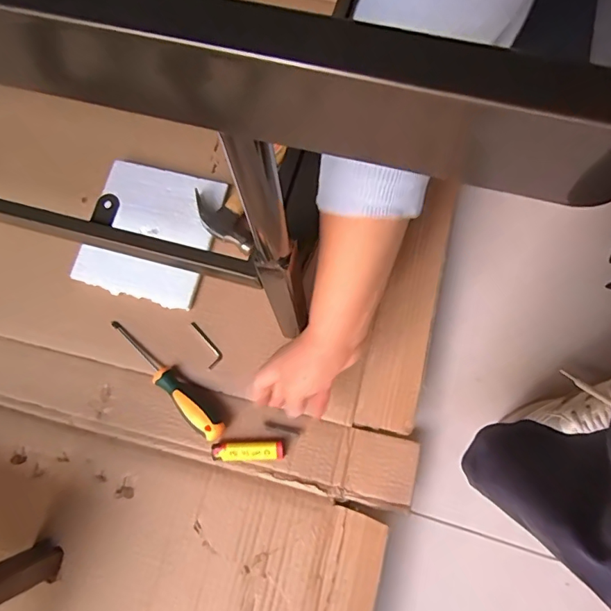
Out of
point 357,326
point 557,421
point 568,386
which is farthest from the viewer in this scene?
point 568,386

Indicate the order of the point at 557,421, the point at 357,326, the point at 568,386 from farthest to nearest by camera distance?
the point at 568,386
the point at 557,421
the point at 357,326

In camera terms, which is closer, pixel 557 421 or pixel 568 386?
pixel 557 421

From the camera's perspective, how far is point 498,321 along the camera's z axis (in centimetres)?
56.3

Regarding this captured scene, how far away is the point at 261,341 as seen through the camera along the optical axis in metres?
0.561

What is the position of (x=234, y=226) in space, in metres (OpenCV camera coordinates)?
(-0.090, -0.100, 0.594)

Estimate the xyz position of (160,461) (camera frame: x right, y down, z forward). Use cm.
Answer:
(-16.4, 17.7, 53.1)

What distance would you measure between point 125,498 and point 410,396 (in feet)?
1.103

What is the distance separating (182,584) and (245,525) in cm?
8.8

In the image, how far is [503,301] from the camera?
562 mm

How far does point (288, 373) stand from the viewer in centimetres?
42.4

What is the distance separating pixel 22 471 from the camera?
53.6 centimetres

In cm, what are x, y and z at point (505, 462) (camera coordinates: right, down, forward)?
(14.5, 11.4, 34.1)

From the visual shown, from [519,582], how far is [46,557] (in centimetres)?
50.4

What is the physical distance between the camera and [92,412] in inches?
21.75

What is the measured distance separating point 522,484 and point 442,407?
258mm

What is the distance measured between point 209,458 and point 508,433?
318 mm

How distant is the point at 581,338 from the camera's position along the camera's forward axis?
21.65 inches

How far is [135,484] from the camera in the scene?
525mm

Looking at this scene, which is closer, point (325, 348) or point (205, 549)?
point (325, 348)

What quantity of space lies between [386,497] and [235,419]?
0.618ft

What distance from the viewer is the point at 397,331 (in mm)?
557
